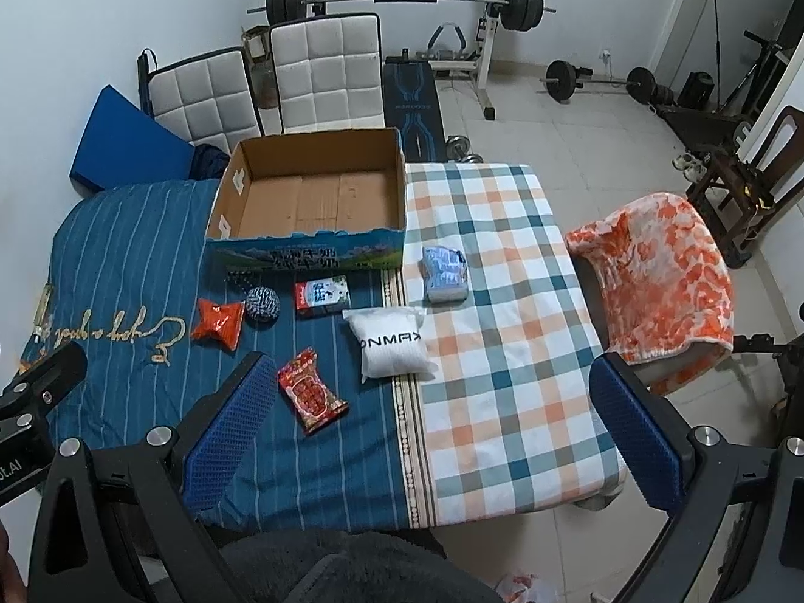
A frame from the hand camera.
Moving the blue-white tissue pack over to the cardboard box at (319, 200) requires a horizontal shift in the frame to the left.
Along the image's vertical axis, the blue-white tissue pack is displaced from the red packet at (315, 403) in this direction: up.
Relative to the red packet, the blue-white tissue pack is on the right in the image.
